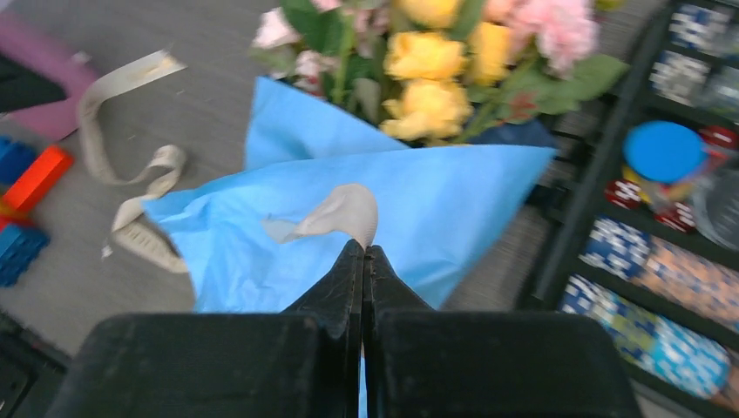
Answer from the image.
What is the distance between the camera and pixel (144, 98)? roughly 42.6 centimetres
Guess how far pixel (254, 241) is from the lens. roughly 31.0 centimetres
Quick one: depth of pixel (701, 249)? roughly 27.1 centimetres
Pixel (103, 66) vs pixel (694, 207): how much deeper into the scene is the first? roughly 16.6 centimetres
Give the depth of pixel (632, 287) relative to the camera. roughly 27.3 centimetres
What's the distance from my viewpoint to pixel (367, 108)? roughly 31.7 centimetres
